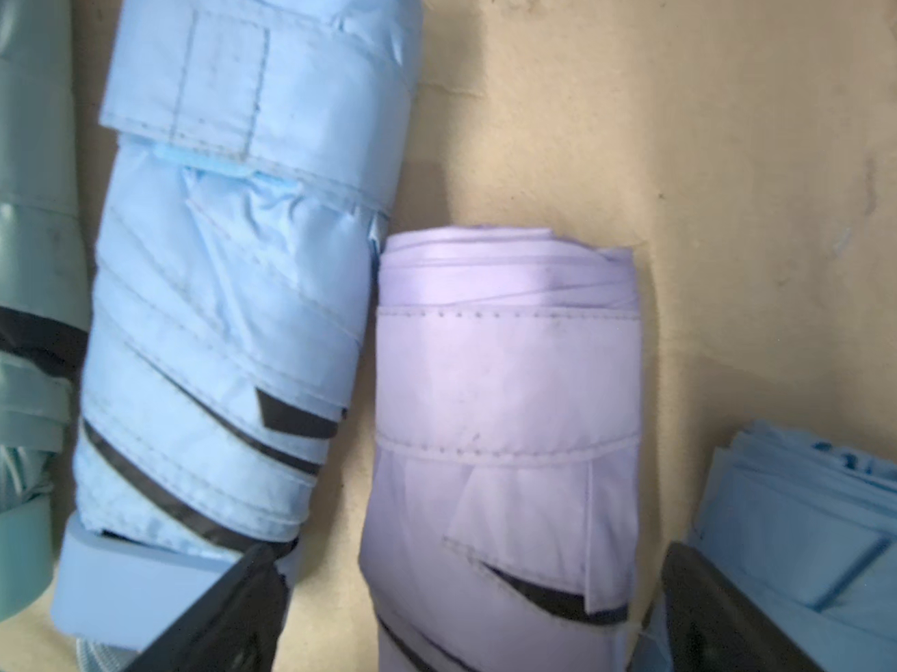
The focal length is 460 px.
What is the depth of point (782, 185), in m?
0.146
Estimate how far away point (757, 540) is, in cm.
11.8
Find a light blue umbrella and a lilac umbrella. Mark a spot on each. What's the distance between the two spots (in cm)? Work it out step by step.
Light blue umbrella: at (245, 251), depth ≈ 9.4 cm
Lilac umbrella: at (506, 448), depth ≈ 9.4 cm
Difference across the image ≈ 6.5 cm
Depth difference = 9.4 - 9.4 = 0.0 cm
Distance = √(difference across the image² + depth difference²) = √(6.5² + 0.0²) = 6.5 cm
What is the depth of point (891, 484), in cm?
11.2
